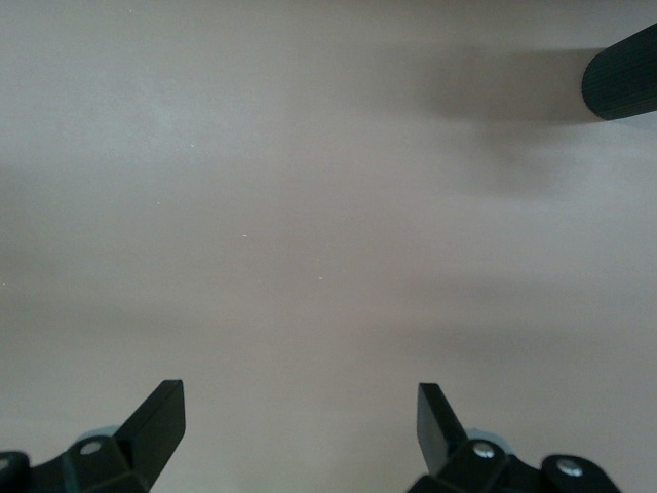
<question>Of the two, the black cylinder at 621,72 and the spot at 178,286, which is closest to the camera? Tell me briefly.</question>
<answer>It's the black cylinder at 621,72.</answer>
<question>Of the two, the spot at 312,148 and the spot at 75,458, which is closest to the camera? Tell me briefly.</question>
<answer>It's the spot at 75,458.</answer>
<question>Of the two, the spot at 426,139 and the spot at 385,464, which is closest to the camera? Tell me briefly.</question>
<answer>It's the spot at 426,139.</answer>
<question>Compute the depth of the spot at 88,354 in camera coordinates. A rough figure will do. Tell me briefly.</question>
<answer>Roughly 0.61 m from the viewpoint.</answer>
